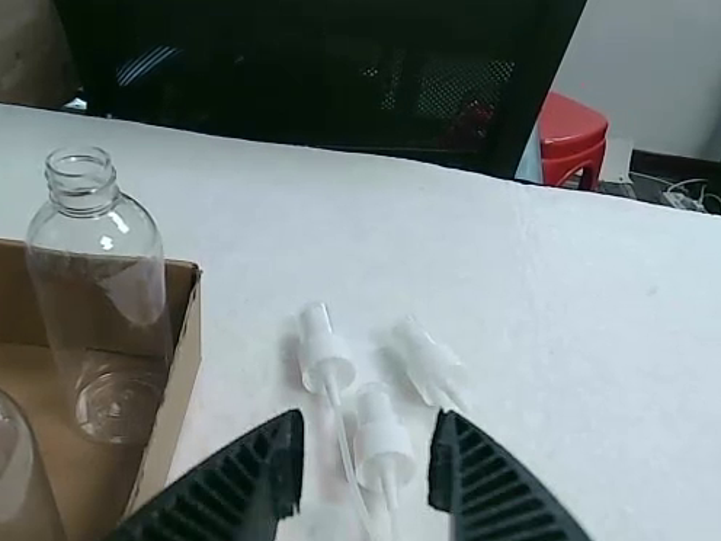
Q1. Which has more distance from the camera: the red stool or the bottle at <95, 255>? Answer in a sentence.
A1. That would be the red stool.

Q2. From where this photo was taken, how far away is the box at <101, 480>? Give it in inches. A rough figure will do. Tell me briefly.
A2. Somewhere near 10 in.

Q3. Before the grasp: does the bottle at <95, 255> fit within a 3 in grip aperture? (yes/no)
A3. Yes.

